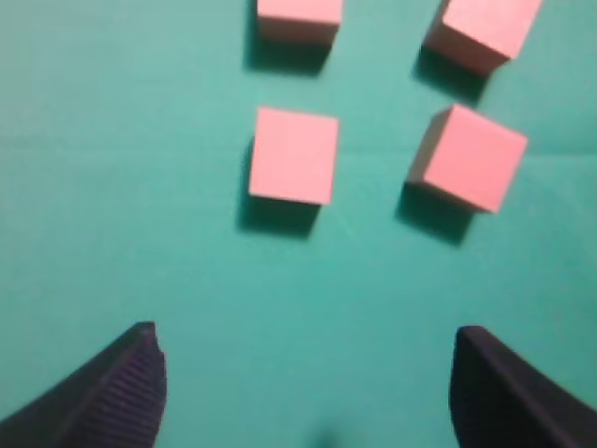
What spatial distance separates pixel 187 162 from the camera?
0.22m

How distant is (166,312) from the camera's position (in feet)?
0.73

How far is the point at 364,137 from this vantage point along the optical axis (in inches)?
8.67

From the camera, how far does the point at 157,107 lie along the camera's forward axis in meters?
0.22

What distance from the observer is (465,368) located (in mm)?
108

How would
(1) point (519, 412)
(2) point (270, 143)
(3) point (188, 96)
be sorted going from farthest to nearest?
(3) point (188, 96), (2) point (270, 143), (1) point (519, 412)

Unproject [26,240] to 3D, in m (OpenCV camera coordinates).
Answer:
(-0.110, 0.006, 0.219)

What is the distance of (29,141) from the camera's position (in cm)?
21.6

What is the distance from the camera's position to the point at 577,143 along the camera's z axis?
8.83 inches

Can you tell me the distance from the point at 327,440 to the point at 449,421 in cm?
5.2

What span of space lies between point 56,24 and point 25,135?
0.05 metres

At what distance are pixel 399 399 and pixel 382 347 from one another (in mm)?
24

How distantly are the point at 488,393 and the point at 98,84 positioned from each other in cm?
18.6

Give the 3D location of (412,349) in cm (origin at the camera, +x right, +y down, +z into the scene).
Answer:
(4.9, 5.3, 22.7)

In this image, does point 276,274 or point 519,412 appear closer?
point 519,412

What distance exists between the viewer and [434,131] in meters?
0.21

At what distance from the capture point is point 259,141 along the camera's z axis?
0.19m

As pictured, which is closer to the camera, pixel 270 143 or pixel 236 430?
pixel 270 143

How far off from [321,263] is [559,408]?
5.77 inches

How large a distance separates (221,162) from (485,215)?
0.11 metres

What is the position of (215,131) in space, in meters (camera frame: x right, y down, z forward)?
(-0.034, -0.038, 0.218)

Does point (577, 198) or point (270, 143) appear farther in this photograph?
point (577, 198)

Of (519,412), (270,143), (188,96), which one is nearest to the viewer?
(519,412)
